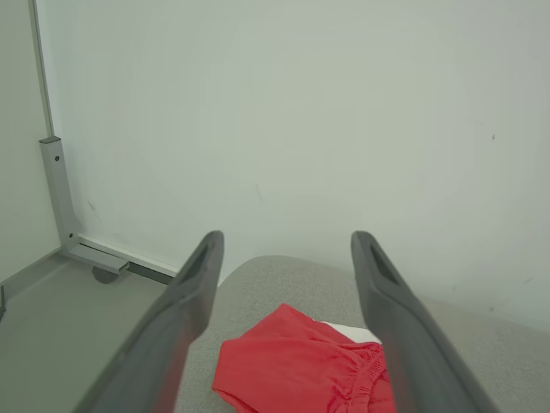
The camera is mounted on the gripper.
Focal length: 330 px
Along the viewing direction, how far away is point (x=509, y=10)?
Around 43.3 centimeters.
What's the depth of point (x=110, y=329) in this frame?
Around 69.1 centimeters.
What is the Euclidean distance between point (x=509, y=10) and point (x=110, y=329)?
Around 90.3 centimeters.
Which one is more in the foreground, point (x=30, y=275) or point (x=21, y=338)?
Point (x=21, y=338).
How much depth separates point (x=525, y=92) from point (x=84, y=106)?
Around 26.4 centimeters.
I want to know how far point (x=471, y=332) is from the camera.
Around 41.4 centimeters.
